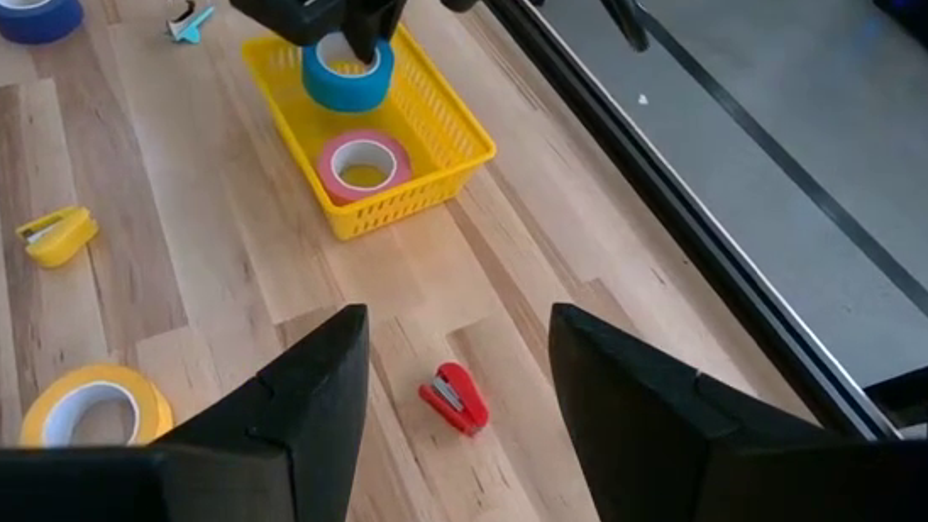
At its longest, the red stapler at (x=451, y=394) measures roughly 3.5 centimetres.
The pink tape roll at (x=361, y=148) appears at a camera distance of 36.8 centimetres.
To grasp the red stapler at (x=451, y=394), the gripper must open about 2.3 centimetres.
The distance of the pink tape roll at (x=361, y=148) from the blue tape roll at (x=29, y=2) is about 29.1 centimetres.
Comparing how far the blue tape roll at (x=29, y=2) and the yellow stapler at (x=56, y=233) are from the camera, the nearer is the yellow stapler.
